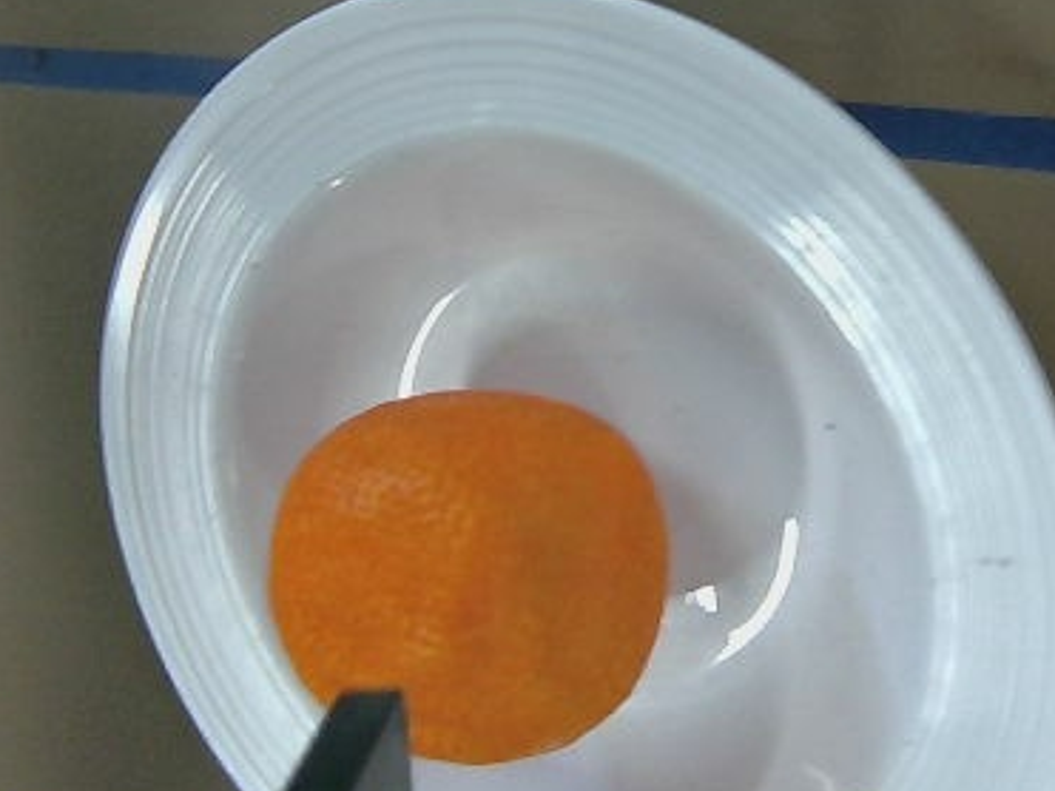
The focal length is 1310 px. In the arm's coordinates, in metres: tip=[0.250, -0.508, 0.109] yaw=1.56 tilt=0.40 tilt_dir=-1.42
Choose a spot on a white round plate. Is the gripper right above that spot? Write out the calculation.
White round plate: pixel (476, 180)
Spot straight below the gripper: (950, 500)
Offset right in the image ≈ -0.101 m
Offset up in the image ≈ 0.053 m
Image right, in the arm's axes = (cos(yaw), sin(yaw)) = (cos(1.56), sin(1.56)) = (0.011, 1.000)
Image up, in the arm's axes = (-sin(yaw), cos(yaw)) = (-1.000, 0.011)
Move = offset right · image right + offset up · image up = -0.101 · (0.011, 1.000) + 0.053 · (-1.000, 0.011) = (-0.054, -0.100) m
Goal = tip + move = (0.250, -0.508) + (-0.054, -0.100) = (0.196, -0.608) m
Distance to move = √((-0.054)² + (-0.100)²) = 0.114 m
Lined up (within 0.02 m)? 0.114 ≥ 0.02, so no
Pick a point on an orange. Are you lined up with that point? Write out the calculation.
Orange: pixel (467, 547)
Spot straight below the gripper: (950, 500)
Offset right in the image ≈ -0.079 m
Offset up in the image ≈ -0.007 m
Image right, in the arm's axes = (cos(yaw), sin(yaw)) = (cos(1.56), sin(1.56)) = (0.011, 1.000)
Image up, in the arm's axes = (-sin(yaw), cos(yaw)) = (-1.000, 0.011)
Move = offset right · image right + offset up · image up = -0.079 · (0.011, 1.000) + (-0.007) · (-1.000, 0.011) = (0.006, -0.079) m
Goal = tip + move = (0.250, -0.508) + (0.006, -0.079) = (0.256, -0.587) m
Distance to move = √(0.006² + (-0.079)²) = 0.079 m
Lined up (within 0.02 m)? 0.079 ≥ 0.02, so no
